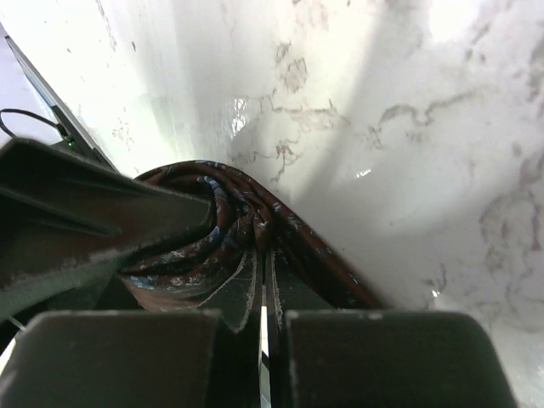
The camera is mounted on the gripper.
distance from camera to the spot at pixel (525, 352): 8 cm
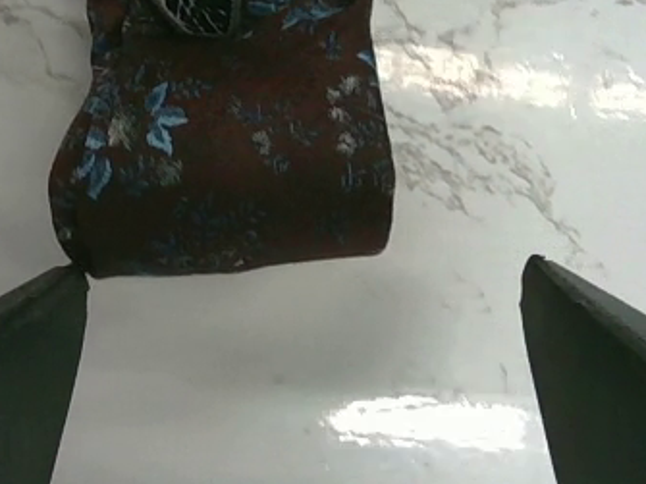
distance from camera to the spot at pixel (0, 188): 18 cm
